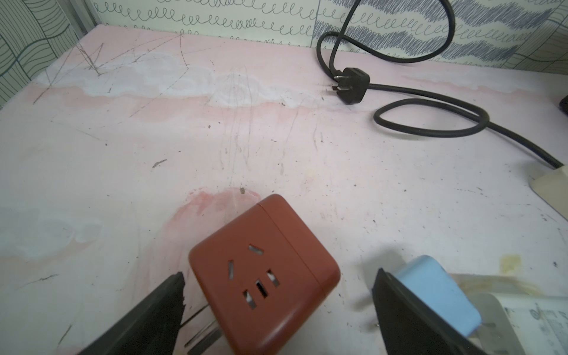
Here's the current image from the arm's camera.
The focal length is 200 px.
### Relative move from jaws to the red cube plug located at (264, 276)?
Left: 0.007 meters, up: 0.008 meters, back: 0.002 meters.

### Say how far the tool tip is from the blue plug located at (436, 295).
0.102 meters.

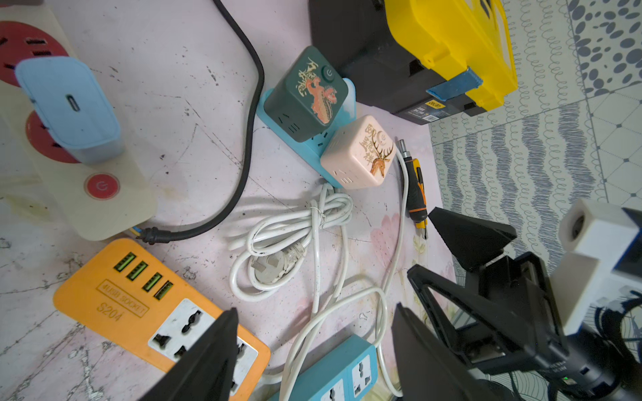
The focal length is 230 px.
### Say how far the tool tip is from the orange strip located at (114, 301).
0.143 meters.

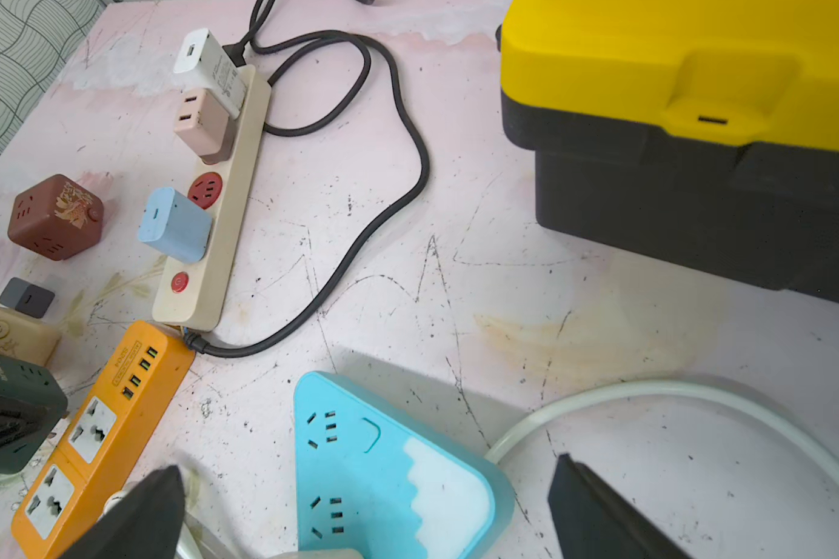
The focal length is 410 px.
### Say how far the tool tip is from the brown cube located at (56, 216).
0.428 meters.

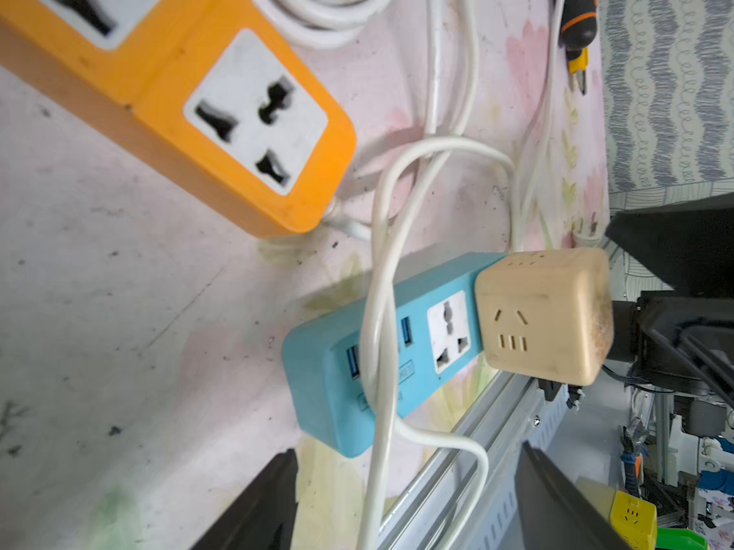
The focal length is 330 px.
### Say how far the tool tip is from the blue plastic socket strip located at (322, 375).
0.046 meters.

